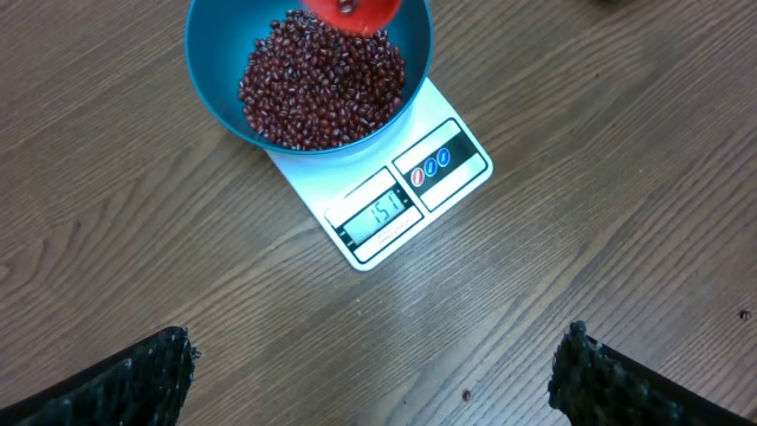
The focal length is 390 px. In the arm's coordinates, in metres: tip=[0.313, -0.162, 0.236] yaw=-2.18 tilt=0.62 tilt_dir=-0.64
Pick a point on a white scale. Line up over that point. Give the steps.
White scale: pixel (376, 191)
Where the gripper would land: (373, 297)
Gap right in the image ≈ 0.002 m
Gap up in the image ≈ 0.090 m
Image right, in the arm's axes = (cos(yaw), sin(yaw)) = (cos(-2.18), sin(-2.18)) = (-0.572, -0.820)
Image up, in the arm's axes = (-sin(yaw), cos(yaw)) = (0.820, -0.572)
Move = gap right × image right + gap up × image up = 0.002 × (-0.572, -0.820) + 0.090 × (0.820, -0.572) = (0.073, -0.053) m
Target = tip + move = (0.313, -0.162) + (0.073, -0.053) = (0.386, -0.215) m
Length of the move = √(0.073² + (-0.053)²) = 0.090 m
Lined up to begin with (within 0.02 m)? 0.090 ≥ 0.02, so no
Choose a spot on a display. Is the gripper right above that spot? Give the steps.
Display: pixel (376, 214)
Where the gripper would land: (373, 297)
Gap right in the image ≈ 0.002 m
Gap up in the image ≈ 0.071 m
Image right, in the arm's axes = (cos(yaw), sin(yaw)) = (cos(-2.18), sin(-2.18)) = (-0.572, -0.820)
Image up, in the arm's axes = (-sin(yaw), cos(yaw)) = (0.820, -0.572)
Move = gap right × image right + gap up × image up = 0.002 × (-0.572, -0.820) + 0.071 × (0.820, -0.572) = (0.057, -0.042) m
Target = tip + move = (0.313, -0.162) + (0.057, -0.042) = (0.370, -0.204) m
Length of the move = √(0.057² + (-0.042)²) = 0.071 m
Lined up (within 0.02 m)? 0.071 ≥ 0.02, so no
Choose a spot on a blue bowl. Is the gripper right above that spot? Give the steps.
Blue bowl: pixel (227, 23)
Where the gripper would land: (373, 297)
Gap right in the image ≈ -0.114 m
Gap up in the image ≈ 0.207 m
Image right, in the arm's axes = (cos(yaw), sin(yaw)) = (cos(-2.18), sin(-2.18)) = (-0.572, -0.820)
Image up, in the arm's axes = (-sin(yaw), cos(yaw)) = (0.820, -0.572)
Move = gap right × image right + gap up × image up = -0.114 × (-0.572, -0.820) + 0.207 × (0.820, -0.572) = (0.235, -0.025) m
Target = tip + move = (0.313, -0.162) + (0.235, -0.025) = (0.548, -0.187) m
Length of the move = √(0.235² + (-0.025)²) = 0.236 m
Lined up (within 0.02 m)? 0.236 ≥ 0.02, so no
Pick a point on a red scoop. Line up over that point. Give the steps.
Red scoop: pixel (371, 19)
Where the gripper would land: (373, 297)
Gap right in the image ≈ -0.003 m
Gap up in the image ≈ 0.155 m
Image right, in the arm's axes = (cos(yaw), sin(yaw)) = (cos(-2.18), sin(-2.18)) = (-0.572, -0.820)
Image up, in the arm's axes = (-sin(yaw), cos(yaw)) = (0.820, -0.572)
Move = gap right × image right + gap up × image up = -0.003 × (-0.572, -0.820) + 0.155 × (0.820, -0.572) = (0.129, -0.086) m
Target = tip + move = (0.313, -0.162) + (0.129, -0.086) = (0.442, -0.248) m
Length of the move = √(0.129² + (-0.086)²) = 0.155 m
Lined up to begin with (within 0.02 m)? 0.155 ≥ 0.02, so no
